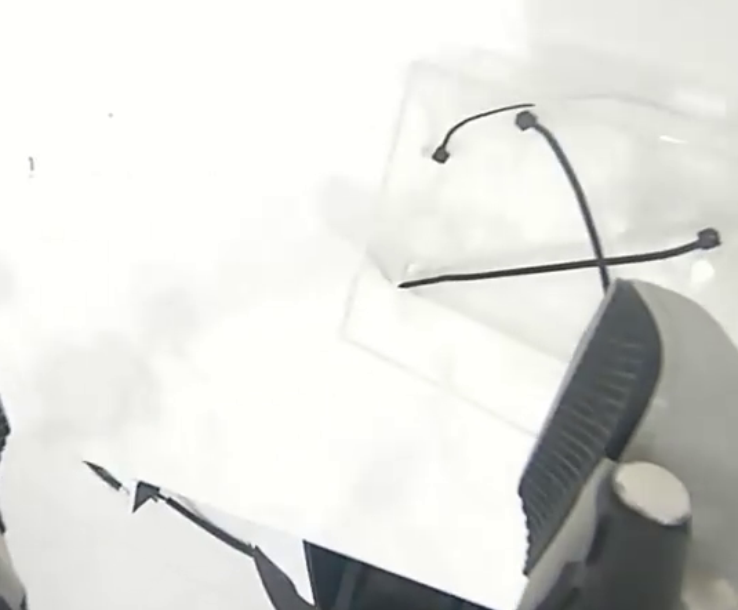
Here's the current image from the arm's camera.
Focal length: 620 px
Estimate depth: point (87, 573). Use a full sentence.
The camera sees point (87, 573) at a depth of 2081 millimetres.
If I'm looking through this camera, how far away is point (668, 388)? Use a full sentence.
Relative to the camera, point (668, 388) sits at a depth of 91 millimetres.
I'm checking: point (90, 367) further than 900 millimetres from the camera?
no
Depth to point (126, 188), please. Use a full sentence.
The range from the camera to point (126, 188) is 286 millimetres.
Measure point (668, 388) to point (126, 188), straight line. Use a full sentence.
The distance from point (668, 388) to point (126, 188) is 262 millimetres.
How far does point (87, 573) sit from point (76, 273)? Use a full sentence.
The segment joining point (76, 273) and point (87, 573) has a length of 2173 millimetres.
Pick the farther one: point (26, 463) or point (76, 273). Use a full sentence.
Between point (26, 463) and point (76, 273), the more distant from the lens is point (26, 463).
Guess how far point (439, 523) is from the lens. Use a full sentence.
Point (439, 523) lies at roughly 282 millimetres from the camera.
